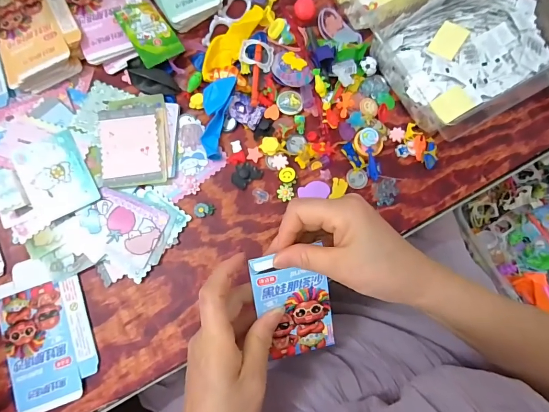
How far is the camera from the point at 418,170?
15.85 inches

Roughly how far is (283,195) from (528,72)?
0.308m

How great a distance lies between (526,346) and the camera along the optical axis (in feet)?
0.927

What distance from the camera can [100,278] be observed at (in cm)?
37.9

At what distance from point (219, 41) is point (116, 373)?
14.95 inches

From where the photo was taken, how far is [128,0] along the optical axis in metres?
0.410

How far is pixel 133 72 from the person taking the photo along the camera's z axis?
1.271 feet

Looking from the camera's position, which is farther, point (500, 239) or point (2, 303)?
point (500, 239)

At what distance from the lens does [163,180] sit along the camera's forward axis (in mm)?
387

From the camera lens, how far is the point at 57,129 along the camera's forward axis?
388 mm

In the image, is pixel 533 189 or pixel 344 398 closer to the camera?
pixel 344 398

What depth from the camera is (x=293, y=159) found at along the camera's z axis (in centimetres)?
39.9

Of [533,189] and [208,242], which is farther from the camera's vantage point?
[533,189]

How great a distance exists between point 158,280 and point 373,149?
278 mm

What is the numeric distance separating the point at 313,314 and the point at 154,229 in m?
0.191

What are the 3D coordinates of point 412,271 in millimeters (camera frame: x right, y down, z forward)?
(102, 48, 257)

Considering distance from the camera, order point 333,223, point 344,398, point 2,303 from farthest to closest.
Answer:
point 2,303 → point 344,398 → point 333,223

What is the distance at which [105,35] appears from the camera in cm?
40.7

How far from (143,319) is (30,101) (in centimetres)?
27.9

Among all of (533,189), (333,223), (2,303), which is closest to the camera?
(333,223)

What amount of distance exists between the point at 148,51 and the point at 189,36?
6.1cm

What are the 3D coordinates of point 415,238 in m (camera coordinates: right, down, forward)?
(0.204, 0.046, 0.503)

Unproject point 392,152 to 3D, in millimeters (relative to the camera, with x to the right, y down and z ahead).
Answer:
(139, -64, 404)
